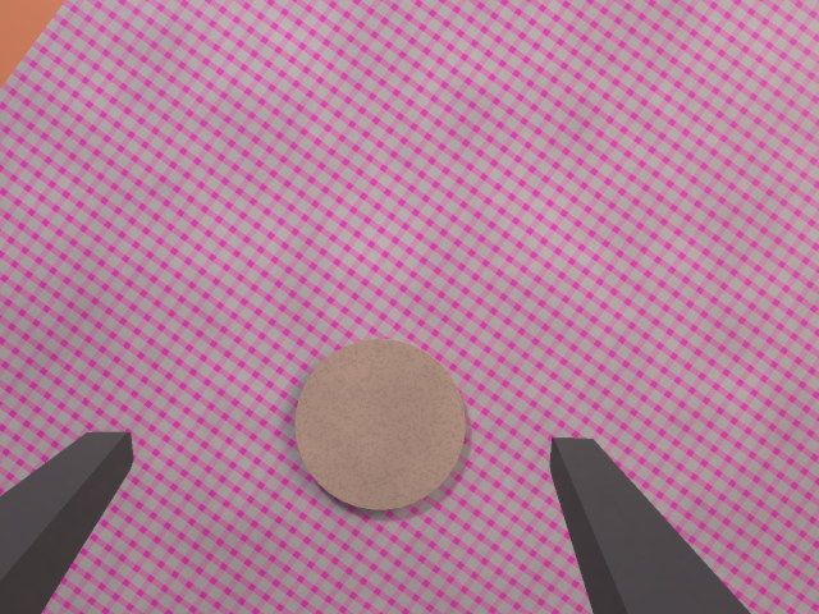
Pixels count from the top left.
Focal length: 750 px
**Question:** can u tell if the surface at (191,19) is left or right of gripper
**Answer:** Left.

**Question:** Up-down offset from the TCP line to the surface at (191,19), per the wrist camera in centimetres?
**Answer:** 7.7 cm up.

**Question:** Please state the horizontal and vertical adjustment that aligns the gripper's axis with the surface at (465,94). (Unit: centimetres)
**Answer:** 3.9 cm right, 3.9 cm up.

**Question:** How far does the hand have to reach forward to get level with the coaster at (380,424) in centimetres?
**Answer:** Approximately 25.0 cm.

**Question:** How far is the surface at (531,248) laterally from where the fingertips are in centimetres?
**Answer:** 7.4 cm right.

